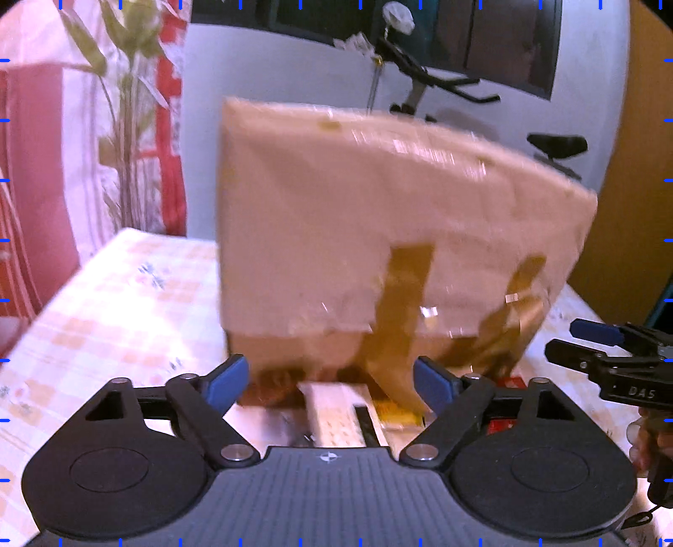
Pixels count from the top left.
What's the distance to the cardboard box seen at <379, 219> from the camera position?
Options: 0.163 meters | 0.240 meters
0.163 meters
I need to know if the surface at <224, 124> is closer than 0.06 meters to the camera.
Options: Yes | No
No
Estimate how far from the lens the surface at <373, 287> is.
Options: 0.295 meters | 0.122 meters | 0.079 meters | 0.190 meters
0.190 meters
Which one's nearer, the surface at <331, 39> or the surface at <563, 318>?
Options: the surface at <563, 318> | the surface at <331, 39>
the surface at <563, 318>
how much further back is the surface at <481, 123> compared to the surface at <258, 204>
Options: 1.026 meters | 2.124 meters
1.026 meters
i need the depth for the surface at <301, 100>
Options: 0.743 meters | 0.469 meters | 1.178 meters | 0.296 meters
1.178 meters
